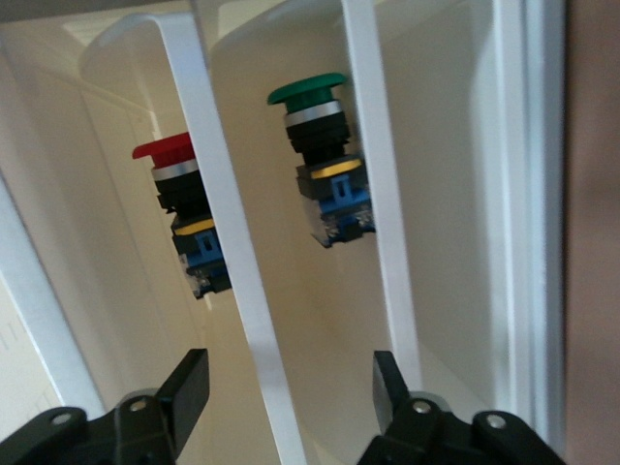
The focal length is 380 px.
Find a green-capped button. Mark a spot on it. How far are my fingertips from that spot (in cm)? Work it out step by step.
Where the fingertips would meet: pixel (289, 378), depth ≈ 16.4 cm
Green-capped button: pixel (308, 92), depth ≈ 16.6 cm
Ahead = object depth - fingertip depth = 16.6 - 16.4 = 0.2 cm
Right of the fingertips ≈ 0.8 cm
Down from the fingertips ≈ -12.6 cm
Total distance = √(ahead² + right² + down²) = √(0.2² + 0.8² + (-12.6)²) = 12.6 cm
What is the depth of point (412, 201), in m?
0.27
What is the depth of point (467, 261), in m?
0.23
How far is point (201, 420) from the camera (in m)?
0.30
